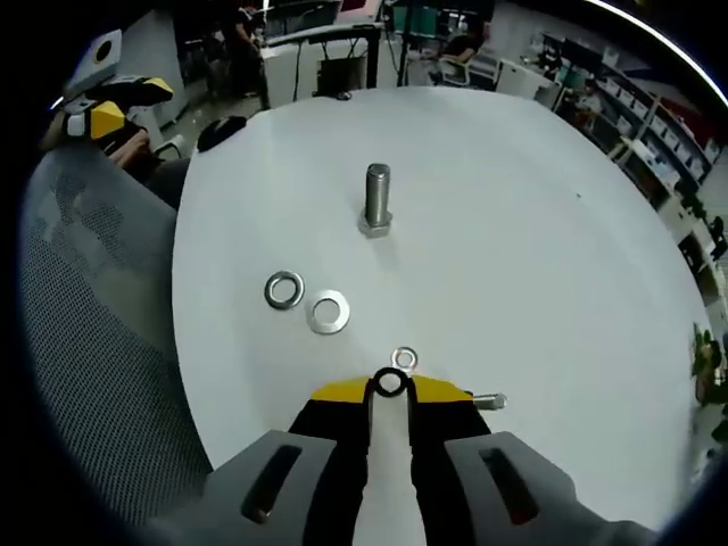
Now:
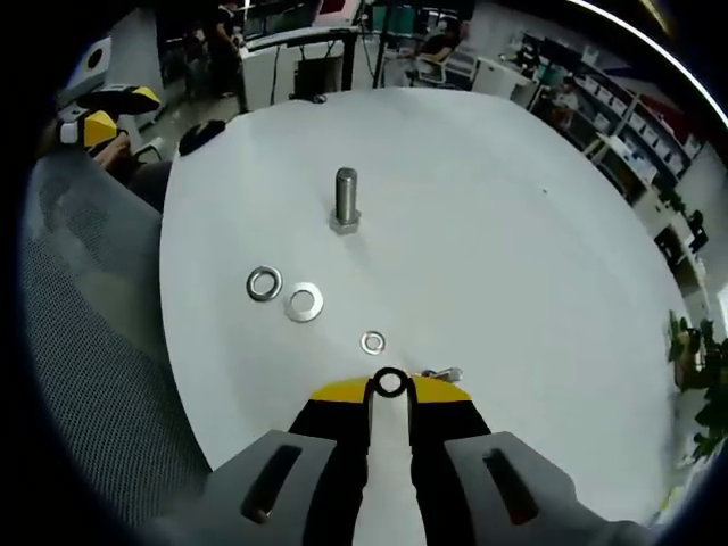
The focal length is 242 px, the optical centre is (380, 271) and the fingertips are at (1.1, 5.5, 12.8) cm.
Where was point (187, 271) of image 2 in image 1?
[202, 272]
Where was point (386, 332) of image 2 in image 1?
[418, 348]
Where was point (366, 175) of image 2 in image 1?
[396, 174]
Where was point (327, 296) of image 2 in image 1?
[354, 305]
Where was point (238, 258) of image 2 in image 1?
[257, 260]
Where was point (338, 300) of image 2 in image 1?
[367, 309]
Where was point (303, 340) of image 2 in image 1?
[326, 353]
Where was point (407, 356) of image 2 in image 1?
[442, 374]
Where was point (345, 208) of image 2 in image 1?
[375, 209]
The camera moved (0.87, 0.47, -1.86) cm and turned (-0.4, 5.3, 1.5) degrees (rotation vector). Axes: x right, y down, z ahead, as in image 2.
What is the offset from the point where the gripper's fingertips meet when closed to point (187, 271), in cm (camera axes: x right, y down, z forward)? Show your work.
Same point in image 1: (202, 272)
Lens distortion: too large to triangulate
Estimated depth ≈ 19.8 cm
Right of the camera ≈ -20.7 cm
Down from the camera ≈ 0.0 cm
Offset = (right, down, depth) - fingertips = (-20.7, 0.0, 19.8) - (1.1, 5.5, 12.8) = (-21.8, -5.5, 7.0) cm
Between the fingers? no
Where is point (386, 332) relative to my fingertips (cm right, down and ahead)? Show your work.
Same point in image 1: (418, 348)
Lens distortion: too large to triangulate
Estimated depth ≈ 19.6 cm
Right of the camera = (x - centre x) × depth / focal length = (386 - 380) × 19.6 / 242 = 0.5 cm
Down from the camera = (y - centre y) × depth / focal length = (332 - 271) × 19.6 / 242 = 4.9 cm
Offset = (right, down, depth) - fingertips = (0.5, 4.9, 19.6) - (1.1, 5.5, 12.8) = (-0.6, -0.6, 6.8) cm
Between the fingers? no
